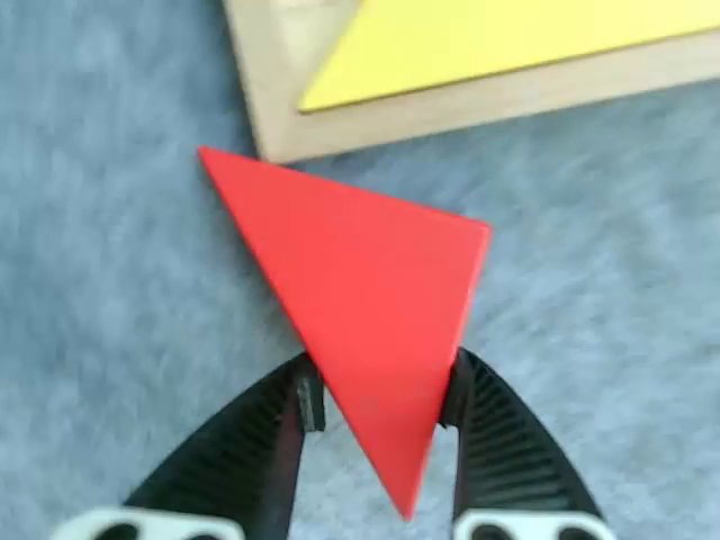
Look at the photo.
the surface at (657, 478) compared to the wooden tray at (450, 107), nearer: The wooden tray at (450, 107)
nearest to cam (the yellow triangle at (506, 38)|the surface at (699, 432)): The yellow triangle at (506, 38)
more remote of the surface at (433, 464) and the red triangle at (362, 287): The surface at (433, 464)
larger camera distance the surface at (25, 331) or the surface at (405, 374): The surface at (25, 331)
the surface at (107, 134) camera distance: 121 mm
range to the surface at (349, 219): 110 mm
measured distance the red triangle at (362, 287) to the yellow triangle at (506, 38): 63 mm
